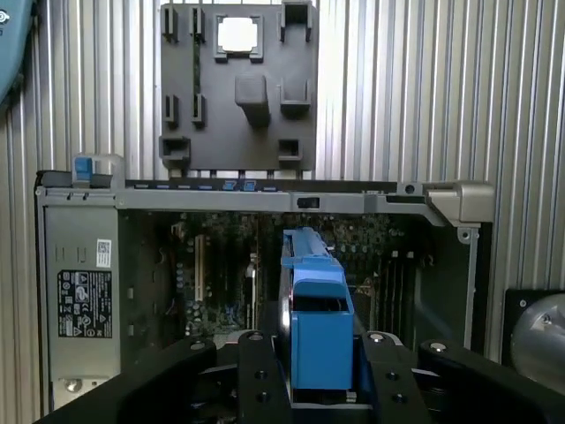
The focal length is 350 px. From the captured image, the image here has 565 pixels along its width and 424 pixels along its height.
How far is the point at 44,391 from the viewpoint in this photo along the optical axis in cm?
32.7

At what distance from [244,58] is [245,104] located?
0.159 m

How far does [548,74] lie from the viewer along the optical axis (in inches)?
18.67

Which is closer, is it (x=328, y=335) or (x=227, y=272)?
(x=328, y=335)

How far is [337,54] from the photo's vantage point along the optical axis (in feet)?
1.531

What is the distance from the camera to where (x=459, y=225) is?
317mm

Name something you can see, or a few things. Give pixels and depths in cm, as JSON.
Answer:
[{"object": "motherboard", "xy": [221, 265], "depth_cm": 46.5}, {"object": "disk", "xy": [318, 300], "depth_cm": 12.5}]

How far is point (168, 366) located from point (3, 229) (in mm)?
528

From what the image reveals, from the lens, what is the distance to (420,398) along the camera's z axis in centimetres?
8.3

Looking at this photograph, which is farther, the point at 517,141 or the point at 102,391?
the point at 517,141

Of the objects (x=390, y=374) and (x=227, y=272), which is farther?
(x=227, y=272)

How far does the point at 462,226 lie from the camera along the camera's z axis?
1.040 ft

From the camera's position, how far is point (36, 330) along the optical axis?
0.493 meters

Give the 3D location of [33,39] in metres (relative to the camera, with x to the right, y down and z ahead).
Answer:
(-0.336, -0.238, 0.464)

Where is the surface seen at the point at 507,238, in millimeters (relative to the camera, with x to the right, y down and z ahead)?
(318, 31, 491)

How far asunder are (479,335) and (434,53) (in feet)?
1.190

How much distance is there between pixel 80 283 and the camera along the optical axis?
12.55 inches

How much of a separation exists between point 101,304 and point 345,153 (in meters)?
0.341
